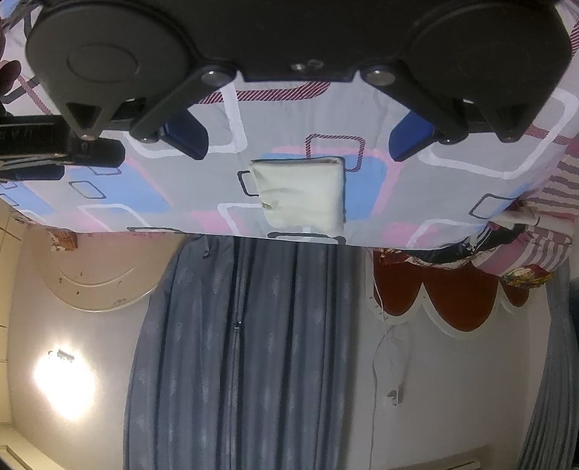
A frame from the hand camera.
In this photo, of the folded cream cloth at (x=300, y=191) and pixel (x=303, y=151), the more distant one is the folded cream cloth at (x=300, y=191).
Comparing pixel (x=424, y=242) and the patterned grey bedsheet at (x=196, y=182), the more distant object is pixel (x=424, y=242).
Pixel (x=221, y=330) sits 1.6 meters from the camera.
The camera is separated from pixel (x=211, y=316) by 1.6 meters.
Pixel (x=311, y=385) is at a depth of 1.4 meters.
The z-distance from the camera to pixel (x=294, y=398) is 1.4 meters.
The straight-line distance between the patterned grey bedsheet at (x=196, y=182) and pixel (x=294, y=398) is 1.3 meters.
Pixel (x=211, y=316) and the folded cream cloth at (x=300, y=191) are 1.2 meters apart.
